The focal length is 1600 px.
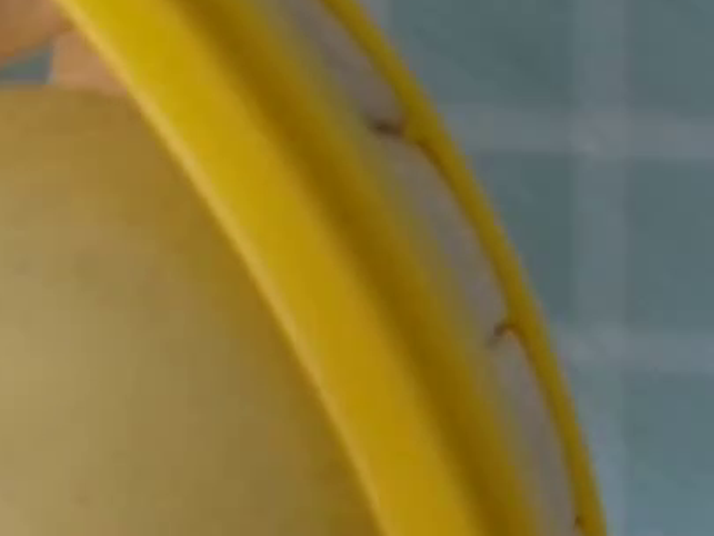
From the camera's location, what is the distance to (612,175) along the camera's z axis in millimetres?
244

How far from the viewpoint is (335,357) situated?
8.2 centimetres

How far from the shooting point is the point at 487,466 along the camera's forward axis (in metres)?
0.084

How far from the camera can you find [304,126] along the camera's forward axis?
0.083 metres

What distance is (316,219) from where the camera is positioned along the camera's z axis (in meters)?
0.082

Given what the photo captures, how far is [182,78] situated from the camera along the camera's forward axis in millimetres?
82

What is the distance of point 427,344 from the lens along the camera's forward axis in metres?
0.083

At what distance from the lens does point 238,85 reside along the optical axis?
0.082 meters
